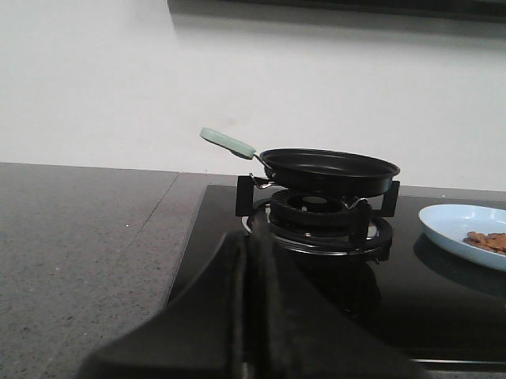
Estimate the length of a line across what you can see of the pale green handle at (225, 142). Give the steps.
Physical size: about 6.3 cm
Edge pixels: (201, 131), (254, 155)
Apparent size = sqrt((254 - 201)^2 + (155 - 131)^2) = 58 px
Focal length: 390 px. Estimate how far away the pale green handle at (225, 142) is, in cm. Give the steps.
Distance = focal length * physical size / apparent size = 390 * 6.3 / 58 = 42.4 cm
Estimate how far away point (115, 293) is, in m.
0.32
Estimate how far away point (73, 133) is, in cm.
71.7
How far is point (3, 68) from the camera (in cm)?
68.1
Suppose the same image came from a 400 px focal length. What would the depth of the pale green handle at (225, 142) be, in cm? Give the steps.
Distance = focal length * physical size / apparent size = 400 * 6.3 / 58 = 43.4 cm
